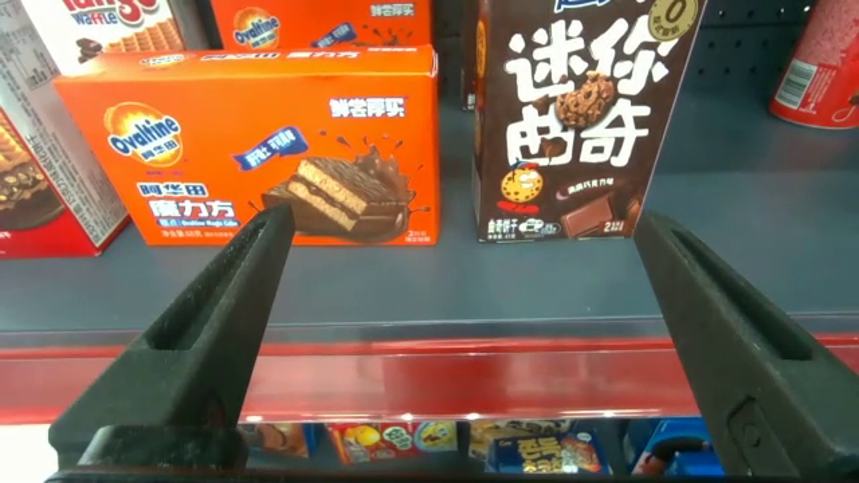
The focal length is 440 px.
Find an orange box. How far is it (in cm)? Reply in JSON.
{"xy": [228, 134], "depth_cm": 21.0}
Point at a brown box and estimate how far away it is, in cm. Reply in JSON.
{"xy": [583, 59], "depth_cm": 18.7}
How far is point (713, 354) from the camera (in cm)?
9.0
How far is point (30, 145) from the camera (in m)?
0.21
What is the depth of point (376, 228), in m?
0.24
